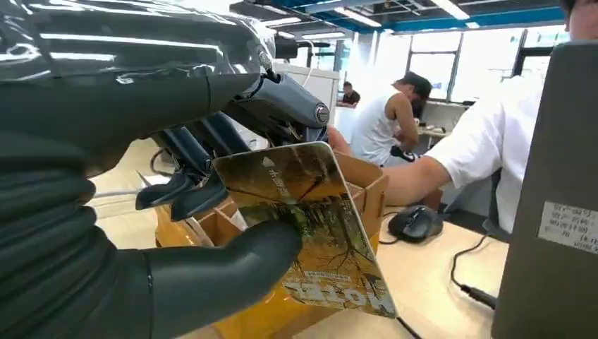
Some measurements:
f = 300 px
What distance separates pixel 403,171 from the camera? 61.1 centimeters
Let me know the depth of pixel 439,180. 63.6 centimeters
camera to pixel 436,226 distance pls 47.5 centimeters
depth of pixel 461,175 64.4 centimeters
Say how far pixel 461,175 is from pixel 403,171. 14.0 centimeters
